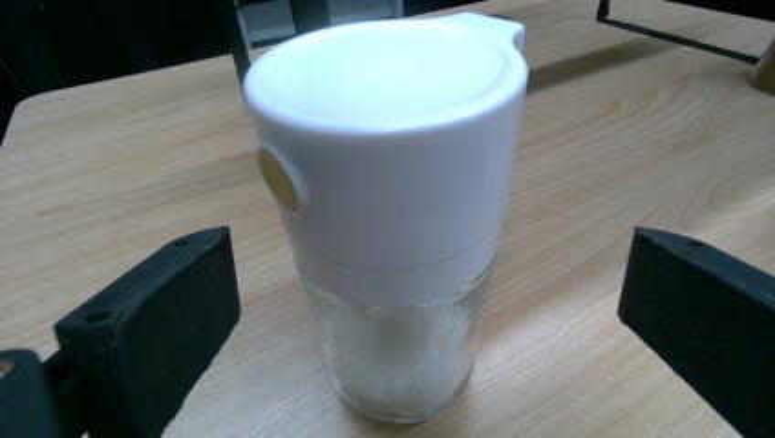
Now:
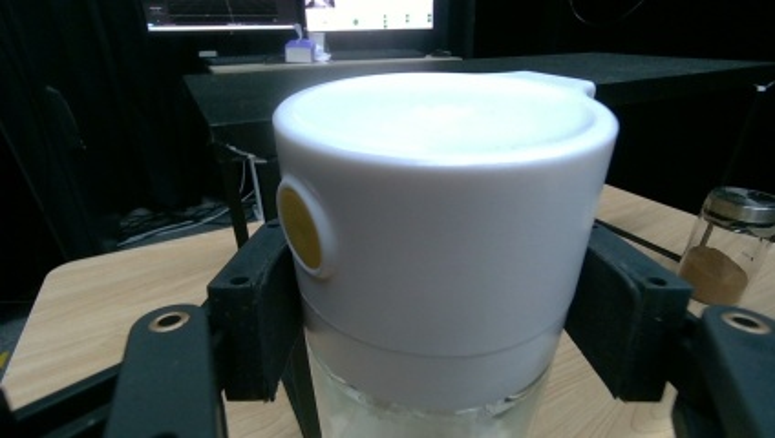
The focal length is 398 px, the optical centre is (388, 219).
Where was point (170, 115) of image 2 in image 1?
out of view
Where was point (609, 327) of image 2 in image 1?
on the gripper
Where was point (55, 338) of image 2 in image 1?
[36, 158]
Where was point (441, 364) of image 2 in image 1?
moved
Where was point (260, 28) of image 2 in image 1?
out of view
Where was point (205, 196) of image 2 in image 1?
hidden
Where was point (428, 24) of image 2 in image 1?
out of view
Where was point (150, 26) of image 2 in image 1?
out of view
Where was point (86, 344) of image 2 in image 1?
[72, 162]
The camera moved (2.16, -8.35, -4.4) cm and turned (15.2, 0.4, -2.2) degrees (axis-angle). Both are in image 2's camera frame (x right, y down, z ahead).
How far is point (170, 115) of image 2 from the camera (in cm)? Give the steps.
In image 1: out of view, so can't triangulate
Estimated depth ≈ 183.3 cm
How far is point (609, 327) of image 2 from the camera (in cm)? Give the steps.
In image 1: it moves with the camera, so can't triangulate
Estimated depth ≈ 7.3 cm
